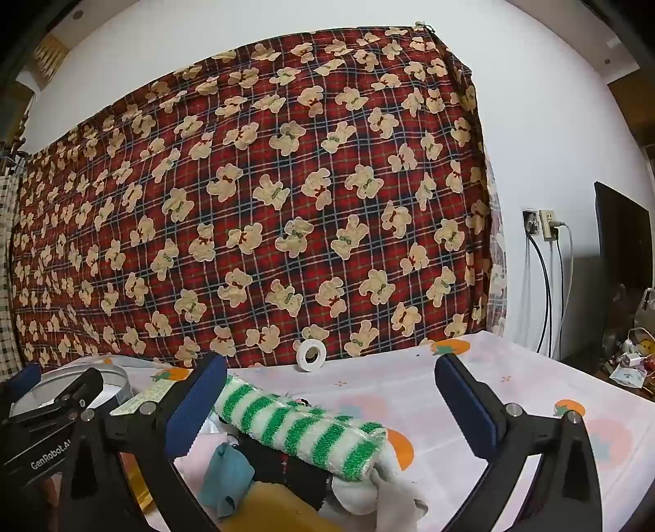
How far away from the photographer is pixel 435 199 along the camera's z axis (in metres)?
0.50

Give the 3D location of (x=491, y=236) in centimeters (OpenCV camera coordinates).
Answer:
(35.2, -9.9, 46.1)

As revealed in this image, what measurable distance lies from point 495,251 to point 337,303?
36.9 cm

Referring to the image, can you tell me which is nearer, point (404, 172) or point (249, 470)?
point (249, 470)

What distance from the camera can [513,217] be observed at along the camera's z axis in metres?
0.53

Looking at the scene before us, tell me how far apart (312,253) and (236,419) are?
1.074ft

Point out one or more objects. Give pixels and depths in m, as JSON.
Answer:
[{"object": "white tape roll", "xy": [311, 354], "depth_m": 0.497}, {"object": "green-and-white striped towel", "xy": [303, 426], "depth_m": 0.186}, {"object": "dark cloth", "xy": [287, 463], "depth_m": 0.174}, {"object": "teal cloth", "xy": [227, 475], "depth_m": 0.139}]

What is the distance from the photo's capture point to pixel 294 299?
0.48m

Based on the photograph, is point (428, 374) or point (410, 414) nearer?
point (410, 414)

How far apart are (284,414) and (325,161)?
429 millimetres

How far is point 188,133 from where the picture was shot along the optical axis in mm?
427

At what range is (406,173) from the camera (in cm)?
47.0

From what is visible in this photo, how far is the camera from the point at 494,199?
1.472 ft

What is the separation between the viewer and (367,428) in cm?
18.1

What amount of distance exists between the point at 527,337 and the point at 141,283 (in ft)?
3.30

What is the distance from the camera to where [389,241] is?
0.49 metres

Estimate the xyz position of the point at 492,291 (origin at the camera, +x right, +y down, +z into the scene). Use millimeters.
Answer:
(367, 21, 484)

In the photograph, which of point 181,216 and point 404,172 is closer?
point 181,216
